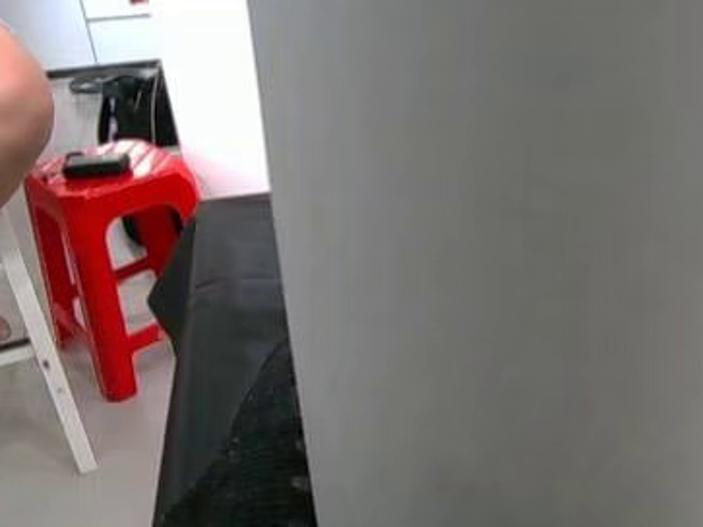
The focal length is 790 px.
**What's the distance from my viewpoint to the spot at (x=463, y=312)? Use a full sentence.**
The camera sees the spot at (x=463, y=312) at a depth of 50 millimetres.

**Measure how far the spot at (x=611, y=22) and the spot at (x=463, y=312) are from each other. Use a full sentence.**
Taking depth into account, the spot at (x=611, y=22) and the spot at (x=463, y=312) are 19 millimetres apart.

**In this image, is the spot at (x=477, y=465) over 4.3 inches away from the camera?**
no

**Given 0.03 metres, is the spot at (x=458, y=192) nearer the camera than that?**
no

